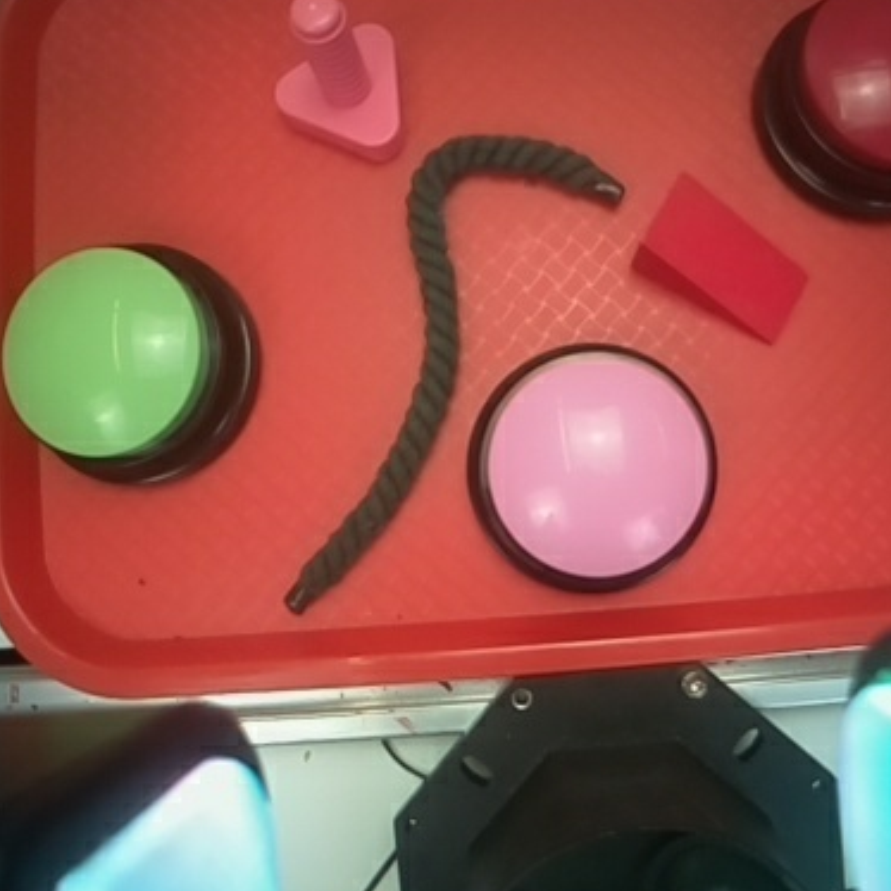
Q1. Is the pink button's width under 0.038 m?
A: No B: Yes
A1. A: No

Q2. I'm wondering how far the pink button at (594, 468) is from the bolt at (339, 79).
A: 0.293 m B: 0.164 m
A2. B: 0.164 m

